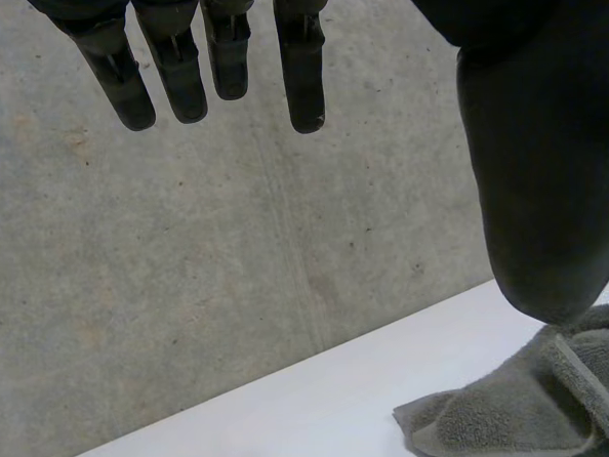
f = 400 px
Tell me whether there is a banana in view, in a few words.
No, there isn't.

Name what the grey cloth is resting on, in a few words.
A white surface

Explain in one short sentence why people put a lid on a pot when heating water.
A lid keeps heat in, so the water boils sooner.

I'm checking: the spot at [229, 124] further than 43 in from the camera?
no

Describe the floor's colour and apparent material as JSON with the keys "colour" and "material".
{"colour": "grey", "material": "concrete"}

